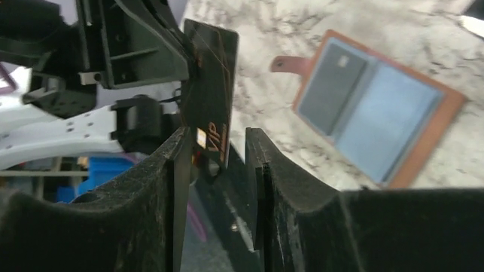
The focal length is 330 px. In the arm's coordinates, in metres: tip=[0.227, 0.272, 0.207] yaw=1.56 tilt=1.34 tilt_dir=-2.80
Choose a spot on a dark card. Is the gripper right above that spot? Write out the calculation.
Dark card: at (208, 87)
Going straight down, the gripper lands at: (428, 153)
Offset right in the picture: about -0.042 m
Offset up in the picture: about 0.036 m
Picture right, in the arm's axes = (cos(yaw), sin(yaw)) = (cos(1.56), sin(1.56)) = (0.011, 1.000)
Picture up, in the arm's axes = (-sin(yaw), cos(yaw)) = (-1.000, 0.011)
Move = offset right * picture right + offset up * picture up = -0.042 * (0.011, 1.000) + 0.036 * (-1.000, 0.011) = (-0.036, -0.042) m
Goal = tip + move = (0.227, 0.272) + (-0.036, -0.042) = (0.191, 0.230) m
Length of the move = sqrt((-0.036)^2 + (-0.042)^2) = 0.055 m
Lined up (within 0.02 m)? 0.055 >= 0.02, so no
